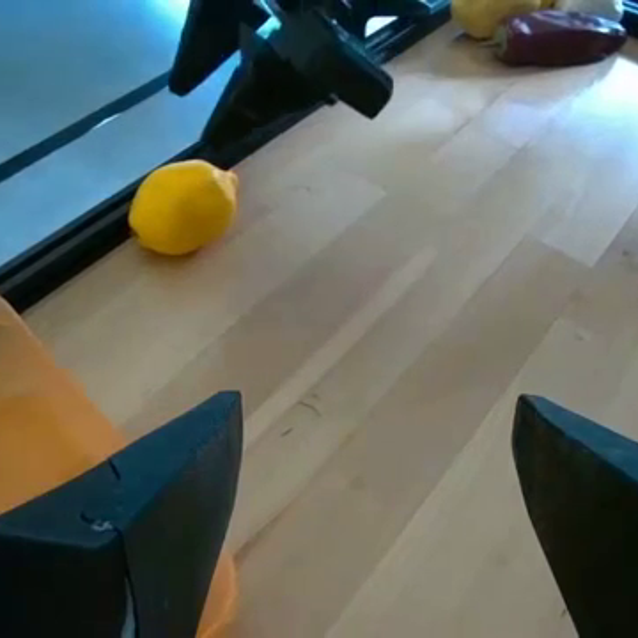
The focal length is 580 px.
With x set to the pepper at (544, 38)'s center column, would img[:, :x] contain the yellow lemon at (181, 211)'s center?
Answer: Yes.
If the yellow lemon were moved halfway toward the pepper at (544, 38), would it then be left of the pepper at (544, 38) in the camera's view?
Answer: Yes.
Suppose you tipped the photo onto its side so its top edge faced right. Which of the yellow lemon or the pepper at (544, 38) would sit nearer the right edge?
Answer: The pepper.
